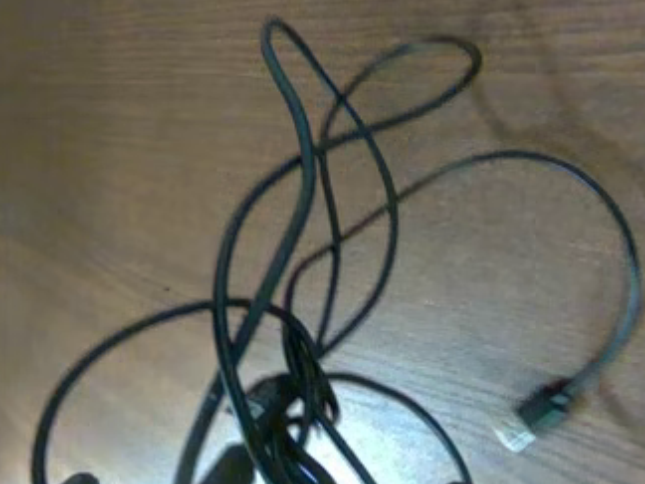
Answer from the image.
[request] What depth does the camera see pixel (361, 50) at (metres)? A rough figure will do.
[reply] About 0.34 m
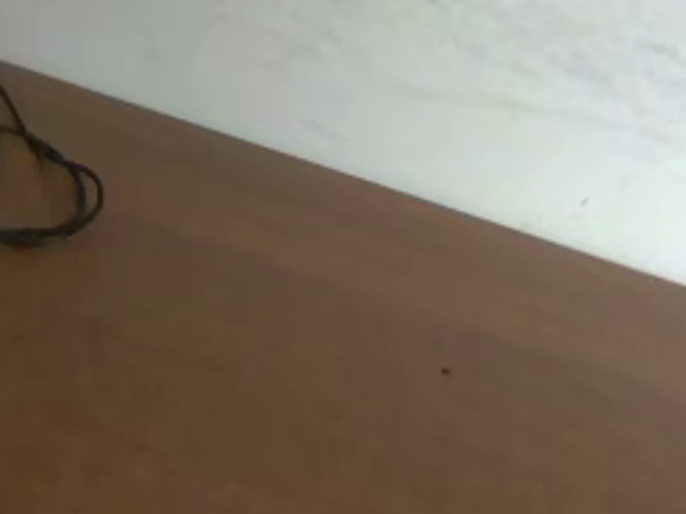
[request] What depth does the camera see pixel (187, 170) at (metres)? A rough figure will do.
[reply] About 0.56 m
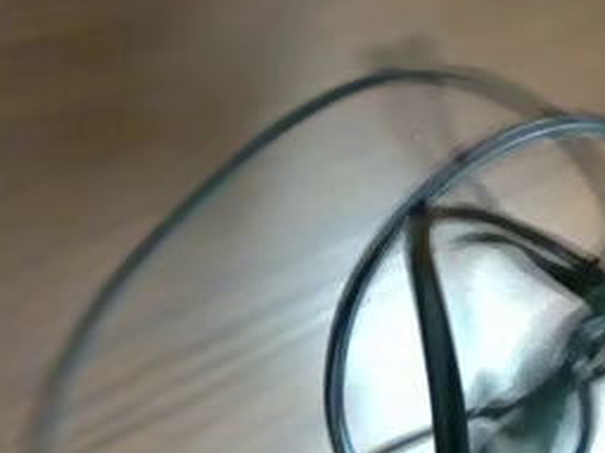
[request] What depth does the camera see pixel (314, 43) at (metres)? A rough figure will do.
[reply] About 0.38 m
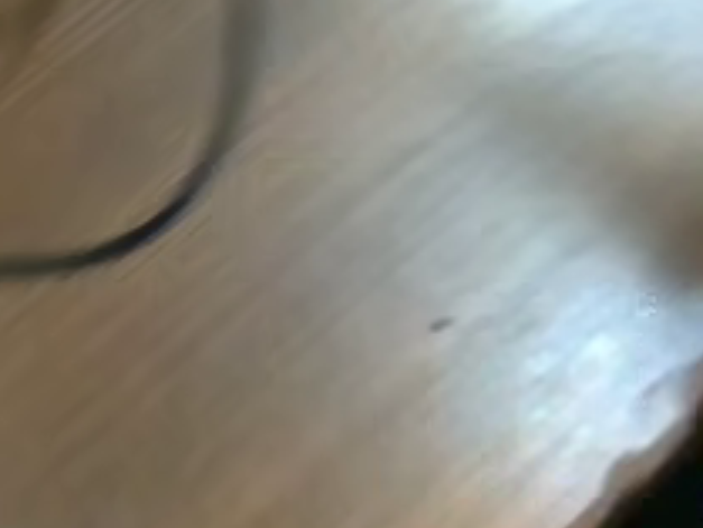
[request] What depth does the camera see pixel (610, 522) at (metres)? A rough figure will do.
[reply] About 0.43 m
